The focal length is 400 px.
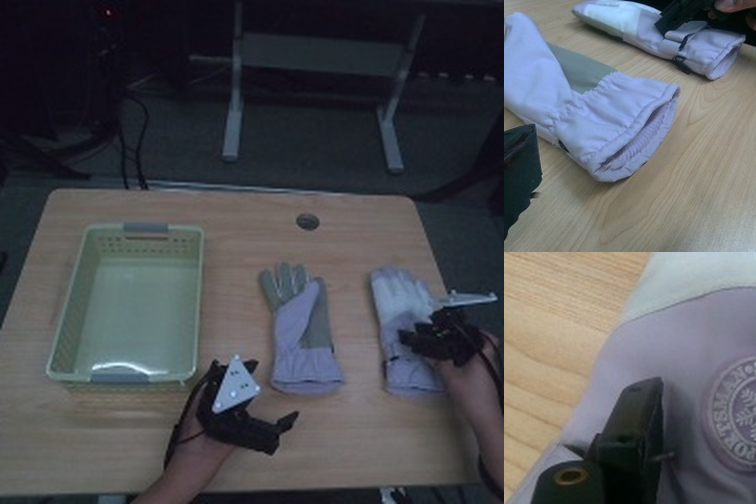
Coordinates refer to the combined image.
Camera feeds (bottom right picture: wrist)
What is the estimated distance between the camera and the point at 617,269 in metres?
0.163

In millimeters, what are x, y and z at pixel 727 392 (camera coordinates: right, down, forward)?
(24, 4, 93)

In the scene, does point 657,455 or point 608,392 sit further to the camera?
point 608,392

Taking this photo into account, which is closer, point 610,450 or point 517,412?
point 610,450

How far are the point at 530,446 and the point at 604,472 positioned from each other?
0.074 metres

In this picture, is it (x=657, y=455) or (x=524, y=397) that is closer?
(x=657, y=455)

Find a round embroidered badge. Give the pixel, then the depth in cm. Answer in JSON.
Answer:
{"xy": [753, 412], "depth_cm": 9.2}

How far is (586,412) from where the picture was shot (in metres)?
0.109

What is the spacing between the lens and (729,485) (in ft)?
0.294

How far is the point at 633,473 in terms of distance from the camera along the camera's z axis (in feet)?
0.231

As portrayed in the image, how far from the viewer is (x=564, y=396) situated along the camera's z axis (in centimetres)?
14.5

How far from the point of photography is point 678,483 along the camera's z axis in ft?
0.309

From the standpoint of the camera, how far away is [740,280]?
0.327ft

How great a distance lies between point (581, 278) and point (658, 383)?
0.277ft

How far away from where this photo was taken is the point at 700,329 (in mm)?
99

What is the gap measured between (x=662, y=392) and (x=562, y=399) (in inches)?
2.23

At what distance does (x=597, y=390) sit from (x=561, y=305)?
0.205 feet

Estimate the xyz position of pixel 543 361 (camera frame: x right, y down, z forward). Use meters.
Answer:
(-0.031, -0.006, 0.152)
